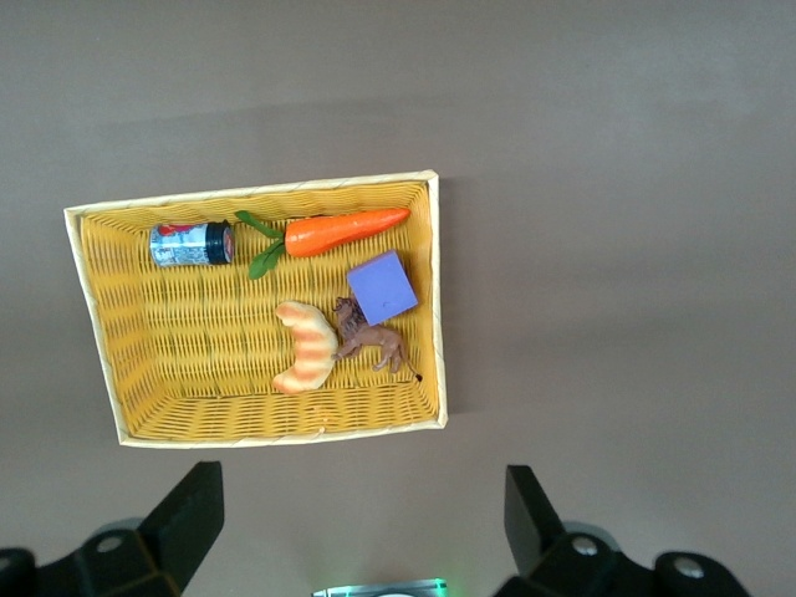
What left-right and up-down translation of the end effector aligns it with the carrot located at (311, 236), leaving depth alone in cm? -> left 8.3 centimeters; up 8.6 centimeters
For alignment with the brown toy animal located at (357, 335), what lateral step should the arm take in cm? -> left 3.6 centimeters
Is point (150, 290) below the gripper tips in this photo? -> no
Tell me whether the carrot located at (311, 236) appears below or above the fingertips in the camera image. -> above
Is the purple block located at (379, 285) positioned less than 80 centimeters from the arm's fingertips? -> yes
